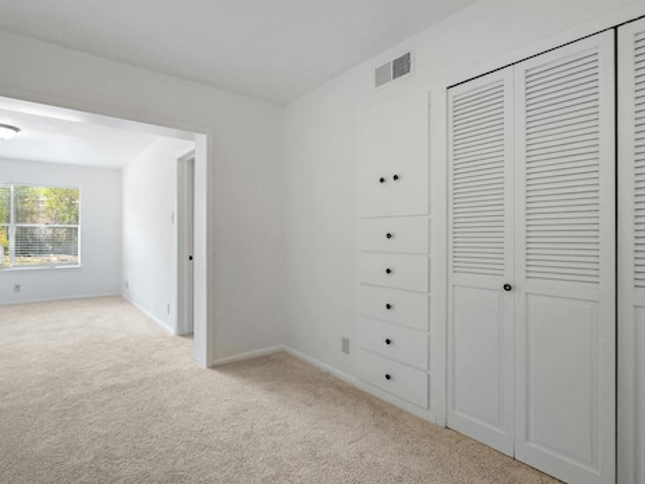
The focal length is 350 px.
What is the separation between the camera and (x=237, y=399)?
2.59 metres

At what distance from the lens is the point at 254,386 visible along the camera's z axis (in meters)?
2.84

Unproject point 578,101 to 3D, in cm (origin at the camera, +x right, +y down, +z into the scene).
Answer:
(124, -69, 184)

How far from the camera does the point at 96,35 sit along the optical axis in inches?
90.5

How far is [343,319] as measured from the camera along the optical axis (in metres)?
3.09

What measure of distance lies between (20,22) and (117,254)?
559cm

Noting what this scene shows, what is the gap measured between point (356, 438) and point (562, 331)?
1271mm

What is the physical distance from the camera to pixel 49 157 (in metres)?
5.74

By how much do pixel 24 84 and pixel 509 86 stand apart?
3.15 m

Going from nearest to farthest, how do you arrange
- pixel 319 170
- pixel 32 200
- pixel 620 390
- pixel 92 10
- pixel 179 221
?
pixel 620 390 → pixel 92 10 → pixel 319 170 → pixel 179 221 → pixel 32 200

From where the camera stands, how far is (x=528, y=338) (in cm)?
199

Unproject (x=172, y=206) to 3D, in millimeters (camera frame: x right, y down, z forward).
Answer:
(-1975, -463, 4389)

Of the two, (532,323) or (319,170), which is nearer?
(532,323)

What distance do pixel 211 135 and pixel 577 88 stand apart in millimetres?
2692

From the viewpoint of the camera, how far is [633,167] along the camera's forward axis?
169cm

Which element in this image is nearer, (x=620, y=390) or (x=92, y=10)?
(x=620, y=390)

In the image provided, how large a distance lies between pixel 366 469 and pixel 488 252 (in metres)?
1.39

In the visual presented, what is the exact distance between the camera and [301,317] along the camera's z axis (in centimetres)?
352

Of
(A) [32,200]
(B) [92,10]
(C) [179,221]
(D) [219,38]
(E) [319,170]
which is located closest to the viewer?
(B) [92,10]

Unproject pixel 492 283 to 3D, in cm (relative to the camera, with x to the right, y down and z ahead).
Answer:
(97, 24, 213)

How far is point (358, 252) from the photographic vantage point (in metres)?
2.92

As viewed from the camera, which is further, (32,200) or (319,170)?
(32,200)

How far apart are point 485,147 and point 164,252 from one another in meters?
4.17
